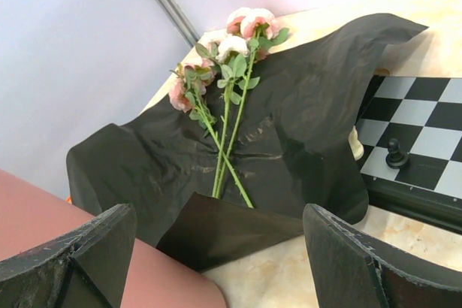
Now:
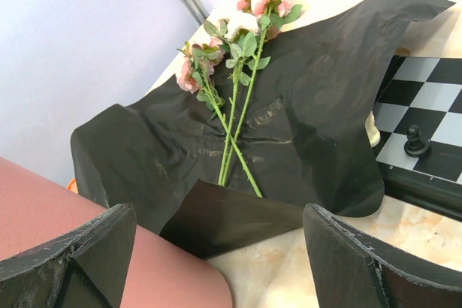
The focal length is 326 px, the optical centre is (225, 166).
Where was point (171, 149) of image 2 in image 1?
[165, 167]
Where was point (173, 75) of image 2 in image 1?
[167, 95]
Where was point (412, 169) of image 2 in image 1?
[393, 180]
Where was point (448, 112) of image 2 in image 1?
[424, 126]
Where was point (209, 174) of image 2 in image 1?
[203, 190]
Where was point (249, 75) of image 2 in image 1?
[240, 94]
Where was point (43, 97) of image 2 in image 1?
[38, 117]
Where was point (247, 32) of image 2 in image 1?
[237, 54]
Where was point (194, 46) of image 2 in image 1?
[187, 68]
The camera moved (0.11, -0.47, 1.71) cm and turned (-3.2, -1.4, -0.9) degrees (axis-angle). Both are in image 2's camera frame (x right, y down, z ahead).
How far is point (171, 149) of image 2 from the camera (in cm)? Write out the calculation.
Match in image 1: (165, 167)
Lens distortion: small
Without the rotation = (165, 167) rotated by (3.2, 1.4, 0.9) degrees = (173, 148)
Parallax in x = 173 - 171 = 2 px, too small to triangulate
Depth by eye ~ 58.6 cm
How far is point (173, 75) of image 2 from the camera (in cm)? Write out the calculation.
Match in image 1: (167, 95)
Lens distortion: small
Without the rotation = (167, 95) rotated by (3.2, 1.4, 0.9) degrees = (176, 75)
Parallax in x = 176 - 173 = 3 px, too small to triangulate
Depth by eye ~ 75.5 cm
